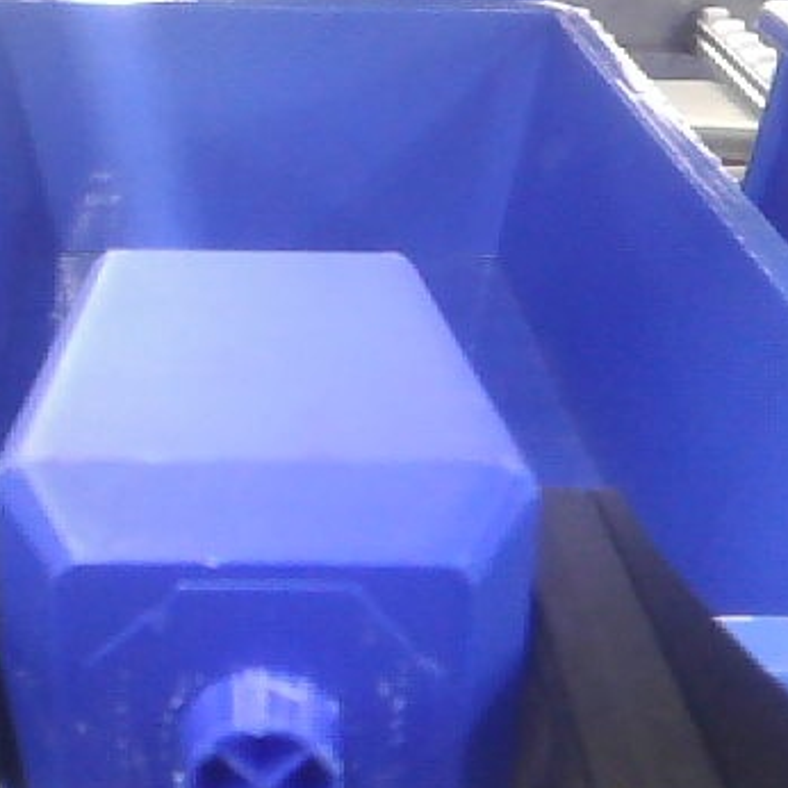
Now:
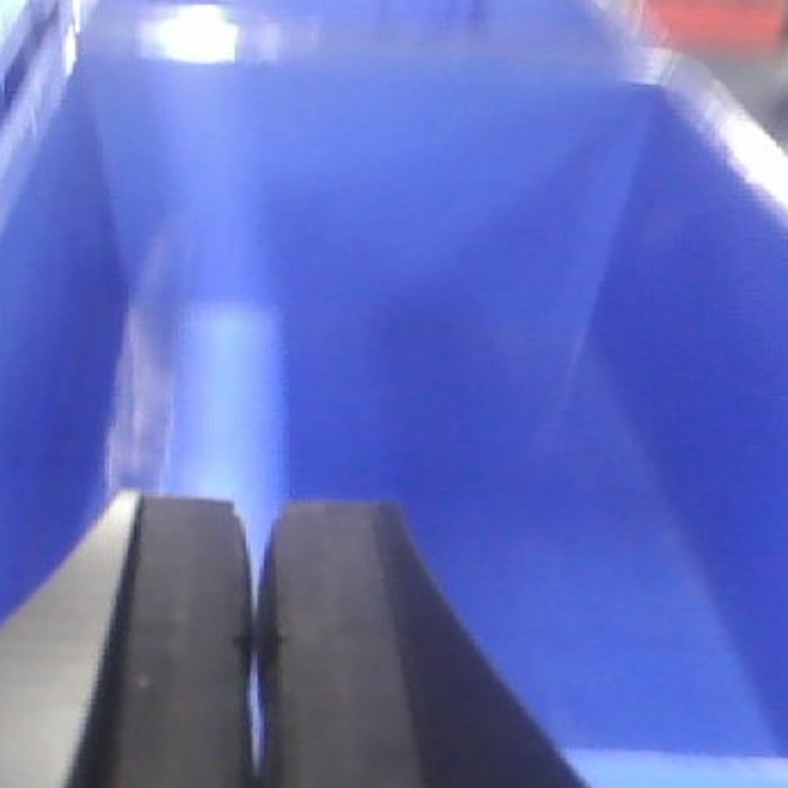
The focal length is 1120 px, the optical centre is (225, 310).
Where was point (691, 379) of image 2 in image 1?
[585, 294]
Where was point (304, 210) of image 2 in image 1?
[224, 151]
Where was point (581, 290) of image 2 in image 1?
[489, 215]
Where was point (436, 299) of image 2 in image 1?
[353, 230]
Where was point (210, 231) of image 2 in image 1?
[135, 175]
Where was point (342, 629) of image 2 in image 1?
moved
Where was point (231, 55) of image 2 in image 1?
out of view
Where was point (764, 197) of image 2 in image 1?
[642, 122]
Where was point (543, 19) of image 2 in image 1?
out of view
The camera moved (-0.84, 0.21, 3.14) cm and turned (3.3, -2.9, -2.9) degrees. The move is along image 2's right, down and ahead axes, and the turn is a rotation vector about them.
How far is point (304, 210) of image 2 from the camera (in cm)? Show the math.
Same point in image 1: (224, 151)
Lens distortion: small
Corrected for the turn = (224, 151) rotated by (-3.3, 2.9, 2.9) degrees = (287, 218)
Shift in x = 287 - 304 = -17 px
Pixels from centre = 287 - 225 = 62 px
Depth = (focal length * move right - pixels from centre * move ahead) / shift = (1120 * (-0.84) - 62 * 3.14) / (-17) = (-940.8 - 194.68) / (-17) = -1135.48 / (-17) = 66.8 cm
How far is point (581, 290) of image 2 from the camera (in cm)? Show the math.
Same point in image 1: (489, 215)
Lens distortion: small
Corrected for the turn = (489, 215) rotated by (-3.3, 2.9, 2.9) degrees = (552, 294)
Shift in x = 552 - 581 = -29 px
Pixels from centre = 552 - 225 = 327 px
Depth = (focal length * move right - pixels from centre * move ahead) / shift = (1120 * (-0.84) - 327 * 3.14) / (-29) = (-940.8 - 1026.78) / (-29) = -1967.58 / (-29) = 67.8 cm
